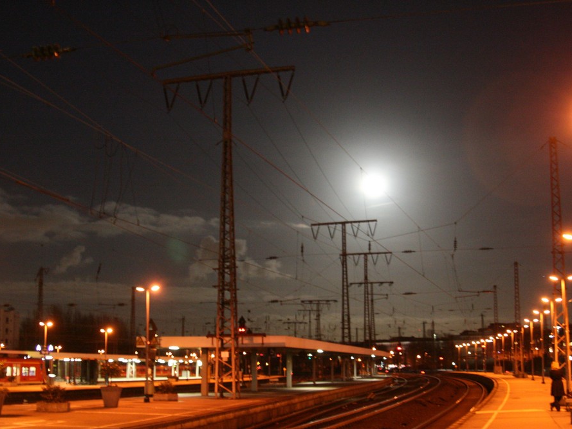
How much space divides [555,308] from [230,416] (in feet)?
65.0

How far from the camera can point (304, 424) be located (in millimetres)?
26559

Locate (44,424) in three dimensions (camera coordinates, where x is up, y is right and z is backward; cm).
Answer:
(-668, -768, -2207)

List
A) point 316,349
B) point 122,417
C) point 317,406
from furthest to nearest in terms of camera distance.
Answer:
1. point 316,349
2. point 317,406
3. point 122,417

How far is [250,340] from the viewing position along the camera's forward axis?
4095 centimetres

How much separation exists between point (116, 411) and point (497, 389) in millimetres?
25192

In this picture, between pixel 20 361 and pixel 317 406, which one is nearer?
pixel 317 406

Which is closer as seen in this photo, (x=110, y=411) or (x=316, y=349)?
(x=110, y=411)

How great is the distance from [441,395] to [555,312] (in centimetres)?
1687

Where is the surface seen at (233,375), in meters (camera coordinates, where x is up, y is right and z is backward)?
(-7.96, -2.61, -34.39)

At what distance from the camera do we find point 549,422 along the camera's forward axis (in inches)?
814

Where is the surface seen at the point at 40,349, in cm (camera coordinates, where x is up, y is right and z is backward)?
(-1127, -2051, -5804)

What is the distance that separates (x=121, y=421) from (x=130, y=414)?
10.7ft

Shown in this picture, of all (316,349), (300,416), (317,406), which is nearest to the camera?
(300,416)

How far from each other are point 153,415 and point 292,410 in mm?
9765

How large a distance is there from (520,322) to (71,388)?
4251cm

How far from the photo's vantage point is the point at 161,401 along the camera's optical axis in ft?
113

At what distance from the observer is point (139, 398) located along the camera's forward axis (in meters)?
37.9

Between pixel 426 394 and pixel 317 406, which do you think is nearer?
pixel 317 406

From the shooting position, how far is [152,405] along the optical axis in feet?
104

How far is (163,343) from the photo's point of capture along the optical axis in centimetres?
4410

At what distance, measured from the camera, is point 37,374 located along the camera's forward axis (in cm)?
6321

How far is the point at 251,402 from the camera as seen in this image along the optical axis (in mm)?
31805
